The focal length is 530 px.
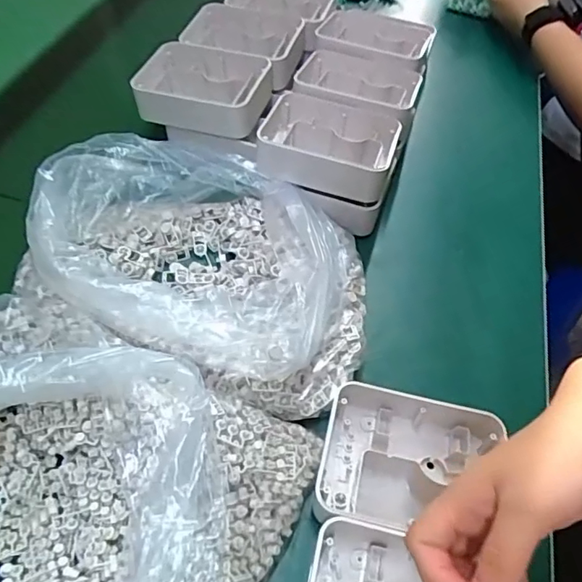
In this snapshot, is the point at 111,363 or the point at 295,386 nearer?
the point at 111,363

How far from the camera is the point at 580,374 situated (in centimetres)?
26.1

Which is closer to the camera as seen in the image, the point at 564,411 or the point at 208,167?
the point at 564,411

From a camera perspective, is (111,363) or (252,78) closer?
(111,363)

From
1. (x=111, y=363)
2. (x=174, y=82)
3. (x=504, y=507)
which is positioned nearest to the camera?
(x=504, y=507)

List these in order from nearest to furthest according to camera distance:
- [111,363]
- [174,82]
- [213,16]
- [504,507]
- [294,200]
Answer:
[504,507]
[111,363]
[294,200]
[174,82]
[213,16]

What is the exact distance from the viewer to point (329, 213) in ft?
1.714

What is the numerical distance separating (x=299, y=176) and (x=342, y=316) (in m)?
0.144

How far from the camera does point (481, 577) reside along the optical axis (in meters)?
0.231

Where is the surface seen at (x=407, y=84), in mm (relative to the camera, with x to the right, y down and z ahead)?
(128, -225, 574)

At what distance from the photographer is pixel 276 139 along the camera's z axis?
1.823 ft

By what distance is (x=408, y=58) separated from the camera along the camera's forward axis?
586 mm

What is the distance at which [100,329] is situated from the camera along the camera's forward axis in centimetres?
38.6

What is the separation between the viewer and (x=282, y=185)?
50.7cm

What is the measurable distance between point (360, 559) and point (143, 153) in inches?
14.90

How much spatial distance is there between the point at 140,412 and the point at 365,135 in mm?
355

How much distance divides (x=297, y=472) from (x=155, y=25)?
1196 millimetres

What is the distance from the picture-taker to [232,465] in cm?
34.0

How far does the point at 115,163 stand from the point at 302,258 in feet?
0.601

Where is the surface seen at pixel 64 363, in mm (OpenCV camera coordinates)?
(-131, 42, 307)

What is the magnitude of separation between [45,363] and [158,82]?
0.344 m

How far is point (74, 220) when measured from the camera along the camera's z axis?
1.481 ft

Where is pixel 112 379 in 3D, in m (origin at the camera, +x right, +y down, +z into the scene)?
(-0.110, 0.055, 0.325)
